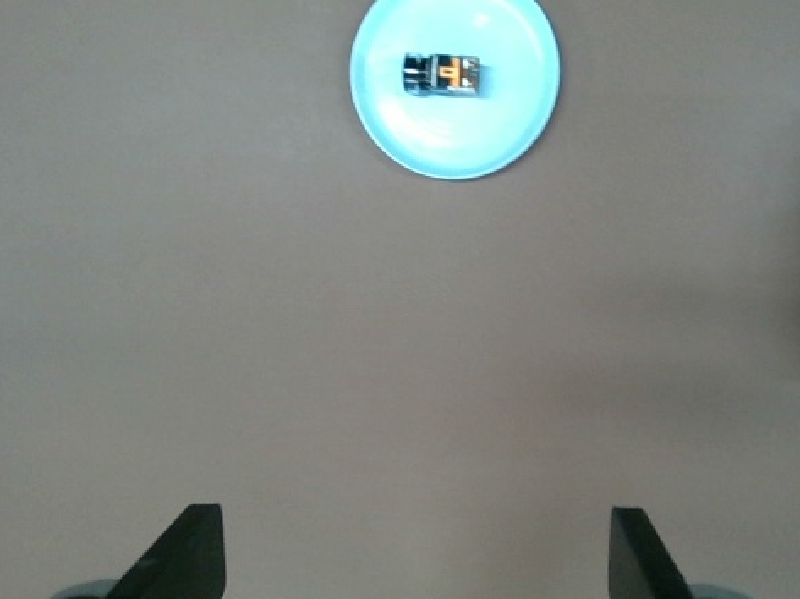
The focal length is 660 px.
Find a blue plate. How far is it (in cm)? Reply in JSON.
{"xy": [462, 9], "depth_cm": 58.3}
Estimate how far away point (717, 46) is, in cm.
57.8
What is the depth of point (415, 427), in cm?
65.7
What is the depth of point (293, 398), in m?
0.66
